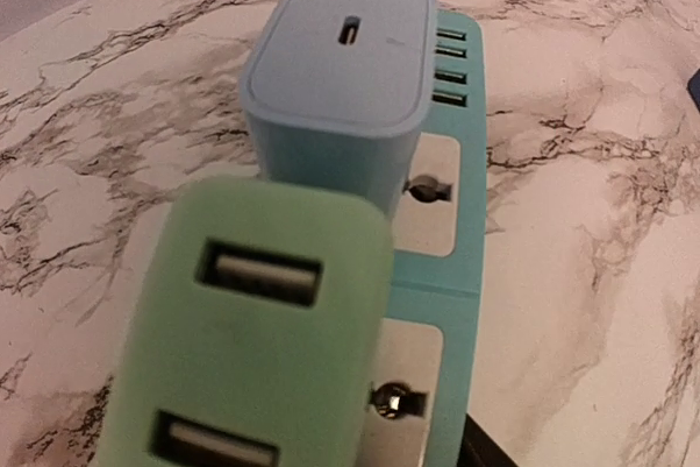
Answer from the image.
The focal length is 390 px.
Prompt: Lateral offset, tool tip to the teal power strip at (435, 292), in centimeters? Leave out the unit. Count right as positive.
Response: 2.0

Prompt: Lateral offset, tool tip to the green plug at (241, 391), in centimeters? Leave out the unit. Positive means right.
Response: -1.0

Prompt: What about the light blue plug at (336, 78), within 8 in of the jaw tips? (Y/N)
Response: Y

